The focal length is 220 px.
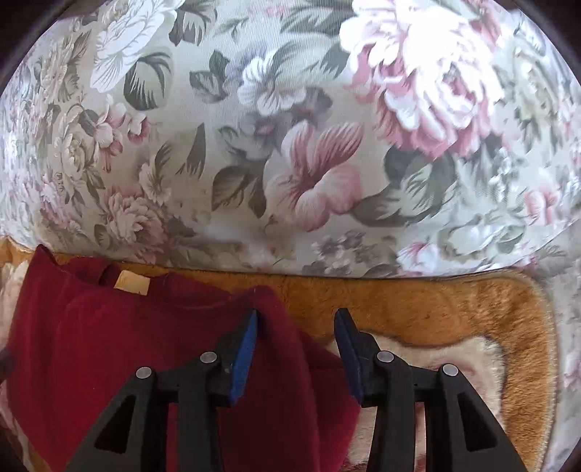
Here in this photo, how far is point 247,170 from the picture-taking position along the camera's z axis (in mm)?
125

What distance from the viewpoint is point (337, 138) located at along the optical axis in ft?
0.360

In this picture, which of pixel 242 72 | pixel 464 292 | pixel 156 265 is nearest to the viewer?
pixel 242 72

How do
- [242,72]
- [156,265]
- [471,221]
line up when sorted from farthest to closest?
[156,265]
[471,221]
[242,72]

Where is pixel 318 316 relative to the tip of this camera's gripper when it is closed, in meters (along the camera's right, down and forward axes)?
(0.018, 0.007, 0.032)

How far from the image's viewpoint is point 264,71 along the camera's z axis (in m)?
0.092

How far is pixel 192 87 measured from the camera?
0.097 m

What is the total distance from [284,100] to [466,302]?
0.210m

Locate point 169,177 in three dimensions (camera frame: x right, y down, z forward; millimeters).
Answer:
(-83, -55, 129)

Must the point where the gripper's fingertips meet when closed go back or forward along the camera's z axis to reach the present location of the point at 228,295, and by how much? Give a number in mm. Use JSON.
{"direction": "forward", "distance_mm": 31}

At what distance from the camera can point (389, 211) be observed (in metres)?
0.130

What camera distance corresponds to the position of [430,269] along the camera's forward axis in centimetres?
15.8

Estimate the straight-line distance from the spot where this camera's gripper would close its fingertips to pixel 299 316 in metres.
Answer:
0.035

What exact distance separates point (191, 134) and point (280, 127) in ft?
0.182

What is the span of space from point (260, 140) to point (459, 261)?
0.572 ft

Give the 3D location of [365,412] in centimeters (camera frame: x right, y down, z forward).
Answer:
(4.7, 9.9, 11.3)

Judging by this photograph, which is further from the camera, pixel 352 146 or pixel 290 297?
pixel 290 297

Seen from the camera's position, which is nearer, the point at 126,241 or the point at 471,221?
the point at 471,221

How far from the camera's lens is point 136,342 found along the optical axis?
121 mm

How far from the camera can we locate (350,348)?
0.280ft

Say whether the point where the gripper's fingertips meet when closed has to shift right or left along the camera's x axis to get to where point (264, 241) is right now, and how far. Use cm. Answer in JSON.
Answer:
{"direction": "left", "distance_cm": 2.1}

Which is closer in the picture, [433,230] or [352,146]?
[352,146]

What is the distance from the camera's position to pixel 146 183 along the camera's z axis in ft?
0.432

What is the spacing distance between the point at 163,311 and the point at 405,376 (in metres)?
0.153

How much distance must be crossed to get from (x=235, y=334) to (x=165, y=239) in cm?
12.1

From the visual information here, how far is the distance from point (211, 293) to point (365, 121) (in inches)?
6.16

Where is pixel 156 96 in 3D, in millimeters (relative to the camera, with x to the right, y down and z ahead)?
(-89, -106, 98)
